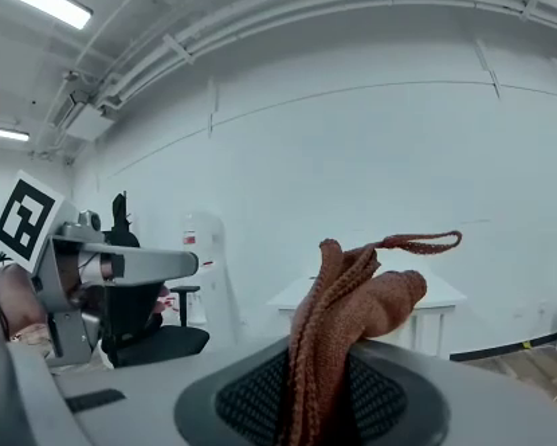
Operator: Estimate how far from the lens pixel (321, 315) is.
Options: 0.04 metres | 0.09 metres | 0.06 metres
Robot: 0.09 metres
Operator: Depth estimate for pixel (189, 117), please.
Options: 1.30 metres | 0.49 metres | 0.80 metres | 2.11 metres
Robot: 2.11 metres
Operator: Estimate the distance between the camera and pixel (408, 210).
Options: 1.19 metres | 0.73 metres | 0.28 metres | 0.45 metres
Robot: 1.19 metres
Operator: How much distance lies between pixel (408, 210) and pixel (321, 315), point to point?
Options: 0.89 metres | 2.22 metres | 1.40 metres
Robot: 1.40 metres
Operator: What is the depth value of pixel (246, 196)?
Options: 3.71 metres | 0.81 metres | 0.38 metres | 1.73 metres
Robot: 1.73 metres
